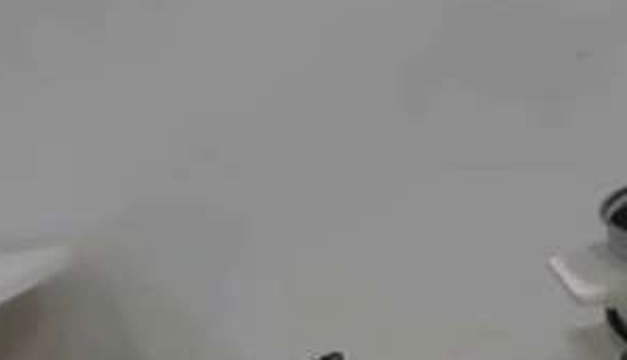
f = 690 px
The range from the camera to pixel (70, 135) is 74.3 cm.
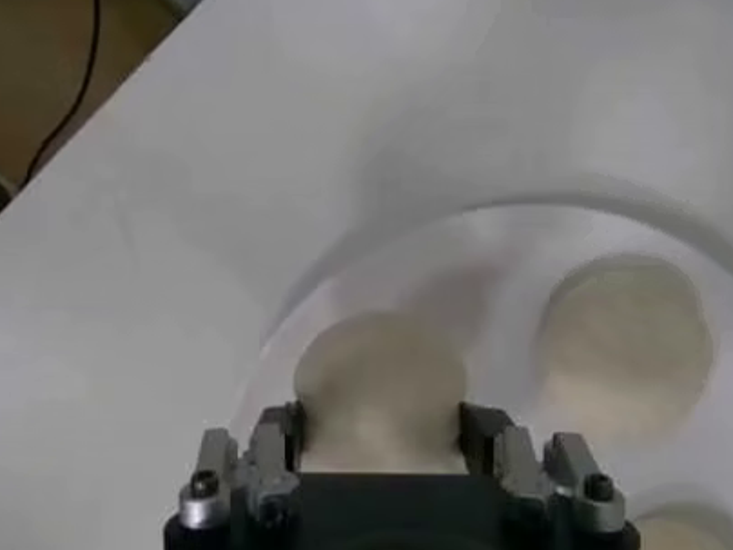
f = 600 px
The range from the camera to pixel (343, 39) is 30.2 cm.
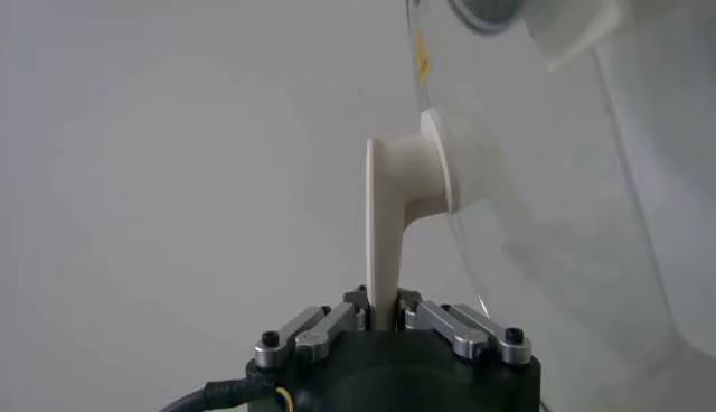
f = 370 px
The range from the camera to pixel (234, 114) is 51.8 cm.
